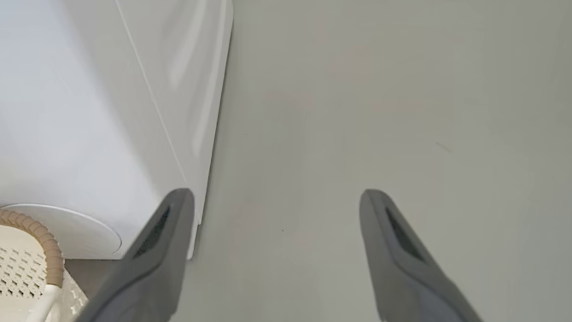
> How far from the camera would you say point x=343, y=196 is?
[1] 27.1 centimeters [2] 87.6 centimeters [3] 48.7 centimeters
3
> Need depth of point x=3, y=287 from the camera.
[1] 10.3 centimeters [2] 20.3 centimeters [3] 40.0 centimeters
3
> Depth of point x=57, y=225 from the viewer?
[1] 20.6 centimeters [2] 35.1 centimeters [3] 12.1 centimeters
2
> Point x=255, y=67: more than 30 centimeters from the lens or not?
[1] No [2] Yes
2
